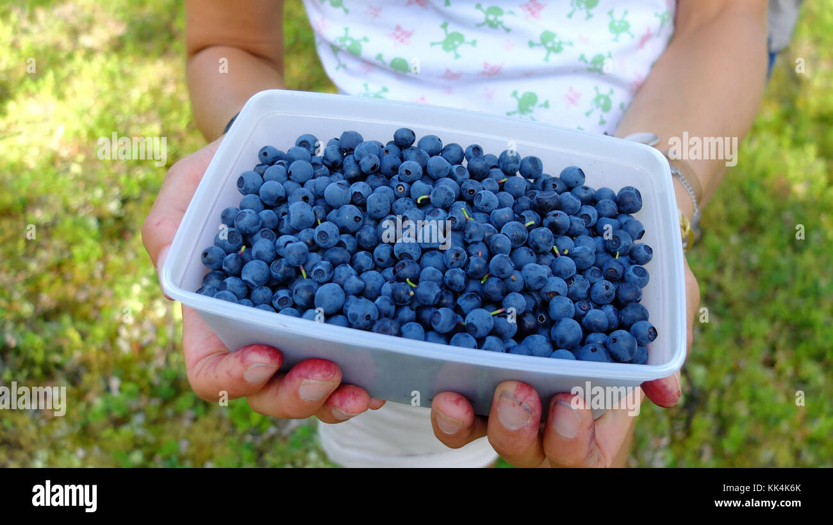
Operator: Let me know how far beyond the surface at (581, 257) the surface at (453, 0) sits along the viewing direction. Report lengths in inches.
Robot: 3.4 inches
Operator: What's the camera's distance to the pile of blueberry? Report lengths in inches.
Robot: 11.9 inches
Operator: Depth to the surface at (252, 248), please. Report lengths in inches.
Robot: 12.0 inches
Operator: What depth would a depth sensor at the camera report for the surface at (379, 61)? Report lengths in inches.
Robot: 15.8 inches
Operator: Tell me how far it is between the pile of blueberry at pixel (437, 248) and the surface at (252, 248). Report lengths in inches.
Robot: 2.9 inches
